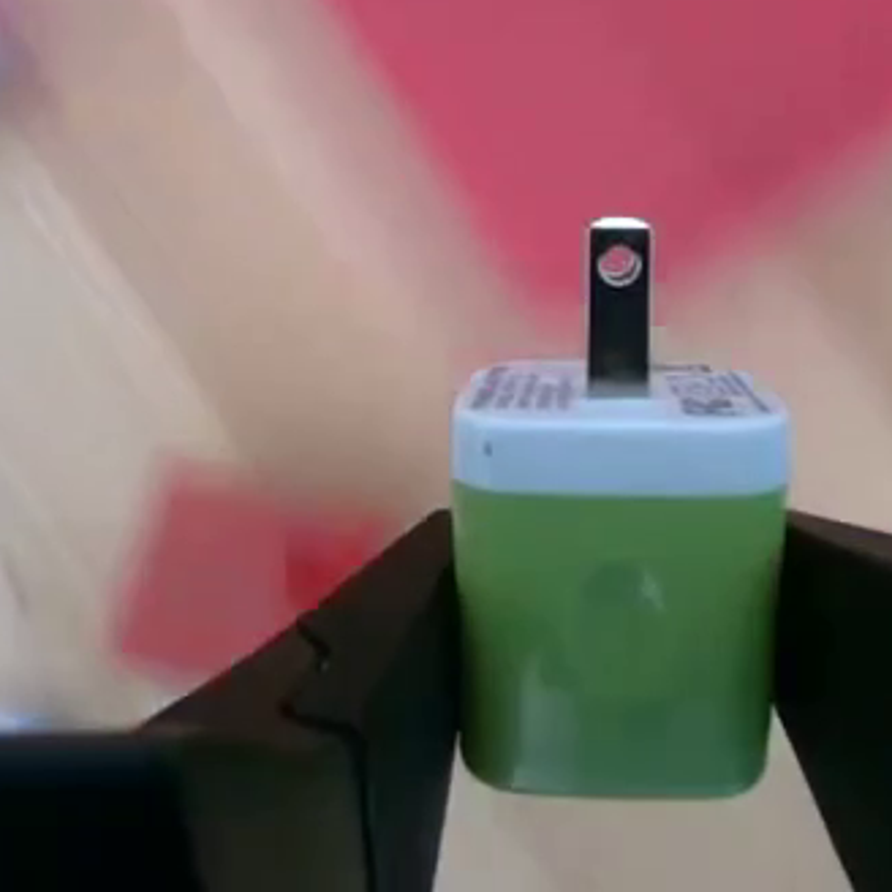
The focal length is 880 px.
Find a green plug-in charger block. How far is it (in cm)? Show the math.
Pixel: (618, 455)
Edge pixels: (621, 221), (621, 795)
Apparent size = 795 - 221 = 574 px
Physical size ≈ 5.8 cm
Distance from the camera = focal length * physical size / apparent size = 880 * 5.8 / 574 = 8.9 cm
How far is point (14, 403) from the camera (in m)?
0.22
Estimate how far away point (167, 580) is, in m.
0.22
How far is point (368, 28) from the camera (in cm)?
23.0
